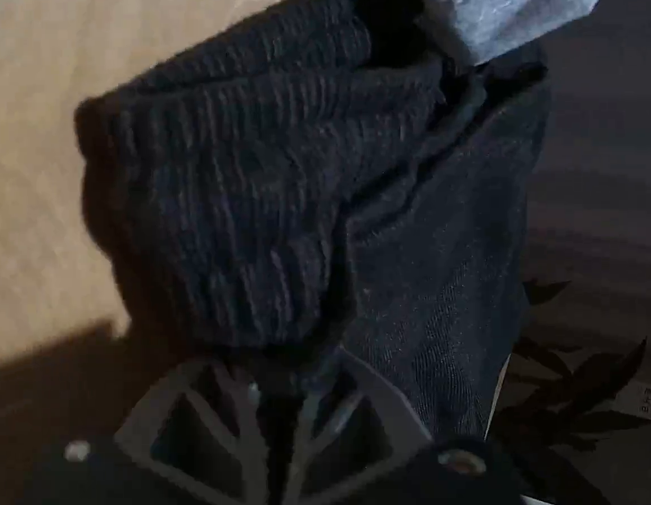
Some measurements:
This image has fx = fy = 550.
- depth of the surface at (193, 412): 9 centimetres
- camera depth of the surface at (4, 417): 8 centimetres
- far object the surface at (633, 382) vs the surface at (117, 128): the surface at (633, 382)
